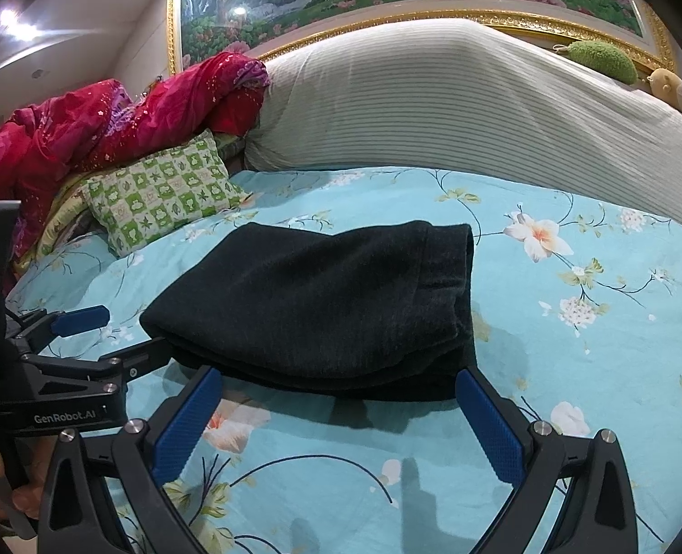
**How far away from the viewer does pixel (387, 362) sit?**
Looks like 13.6 centimetres.

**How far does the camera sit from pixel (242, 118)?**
Close to 58.7 centimetres.

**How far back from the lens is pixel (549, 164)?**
Looks like 35.9 centimetres.

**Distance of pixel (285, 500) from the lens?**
I'd say 11.8 centimetres.

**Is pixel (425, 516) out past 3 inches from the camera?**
yes

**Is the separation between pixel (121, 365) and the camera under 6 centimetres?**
no

